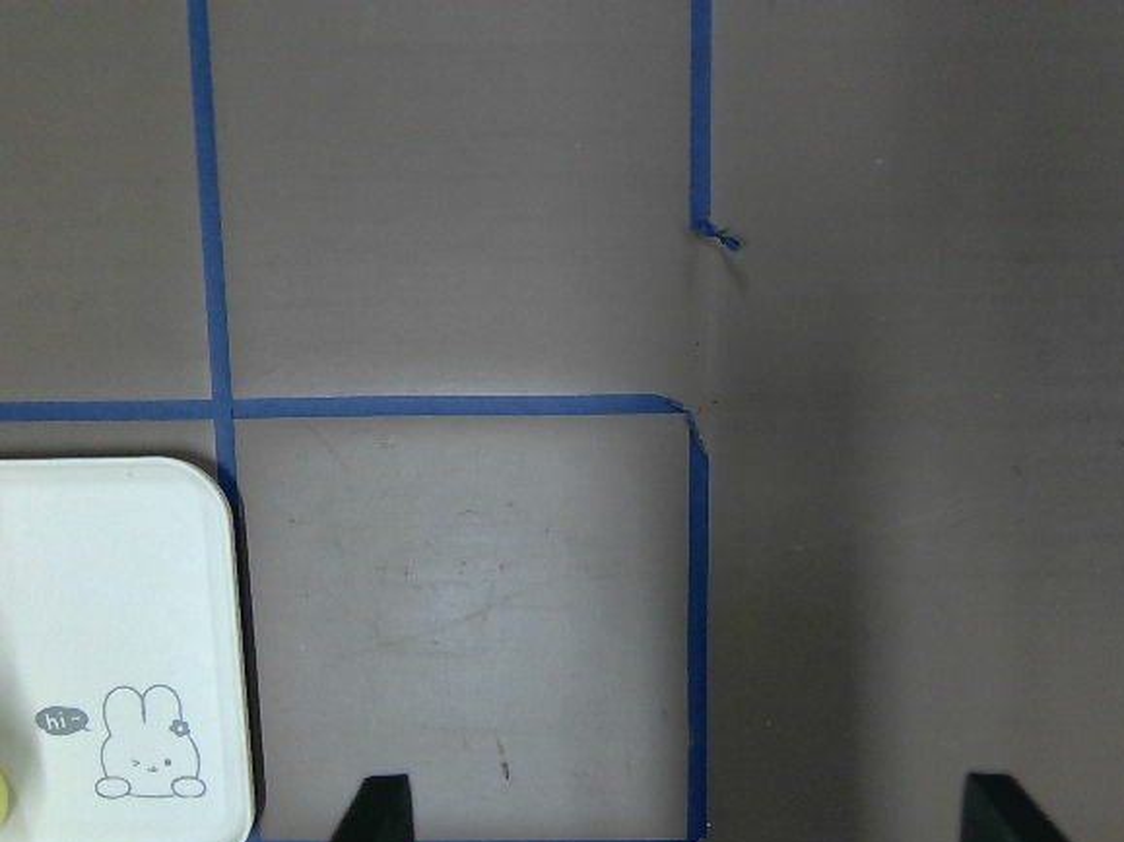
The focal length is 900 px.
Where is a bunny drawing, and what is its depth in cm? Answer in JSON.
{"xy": [148, 751], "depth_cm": 47.9}
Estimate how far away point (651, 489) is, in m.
0.458
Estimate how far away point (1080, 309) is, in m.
0.443
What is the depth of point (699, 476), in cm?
45.7
